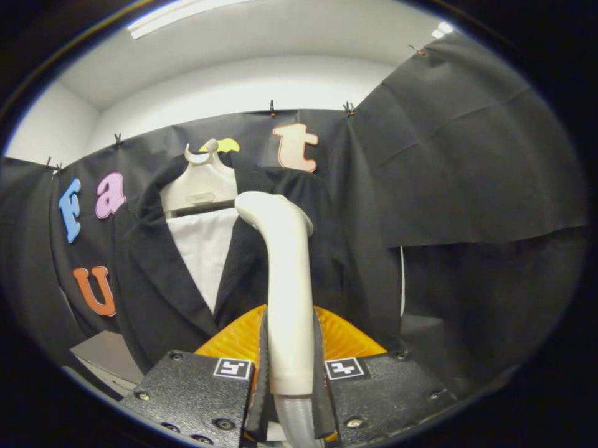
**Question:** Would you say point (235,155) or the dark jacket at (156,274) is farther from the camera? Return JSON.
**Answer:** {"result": "point (235,155)"}

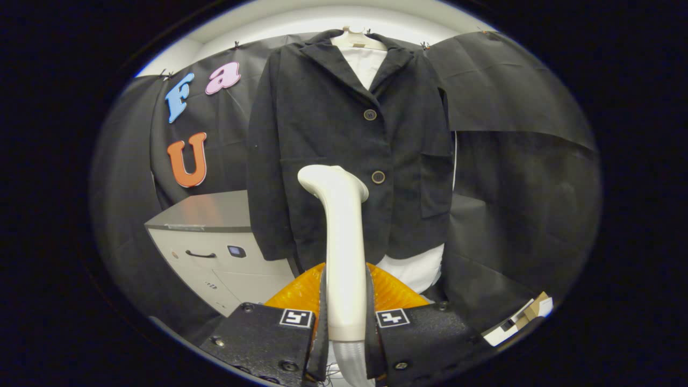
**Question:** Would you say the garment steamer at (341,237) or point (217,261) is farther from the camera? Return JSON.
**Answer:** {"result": "point (217,261)"}

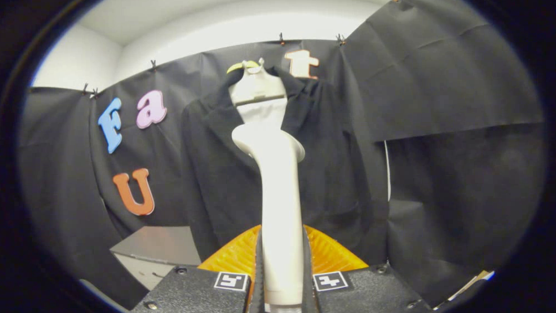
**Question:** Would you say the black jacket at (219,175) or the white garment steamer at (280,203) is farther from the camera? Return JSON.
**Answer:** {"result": "black jacket"}

